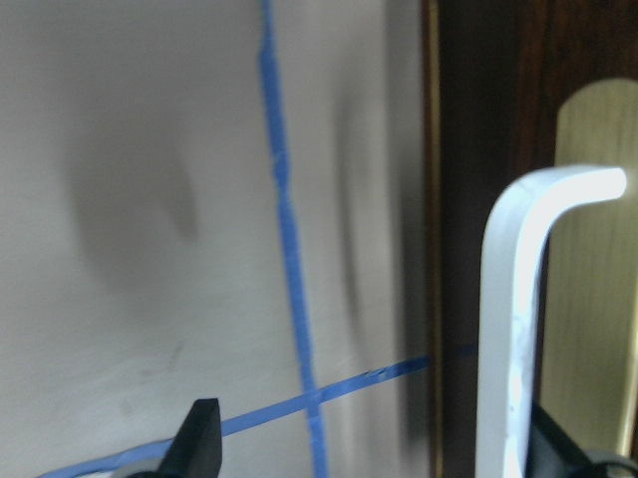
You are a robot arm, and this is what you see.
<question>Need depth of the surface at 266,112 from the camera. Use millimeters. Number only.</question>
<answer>234</answer>
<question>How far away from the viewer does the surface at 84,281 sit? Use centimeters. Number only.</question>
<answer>21.9</answer>
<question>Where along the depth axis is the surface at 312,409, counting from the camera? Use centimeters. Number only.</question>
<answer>28.4</answer>
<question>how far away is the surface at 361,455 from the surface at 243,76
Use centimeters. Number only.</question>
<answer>24.5</answer>
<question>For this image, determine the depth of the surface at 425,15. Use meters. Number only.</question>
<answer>0.255</answer>
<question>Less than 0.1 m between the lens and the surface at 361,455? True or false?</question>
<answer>False.</answer>
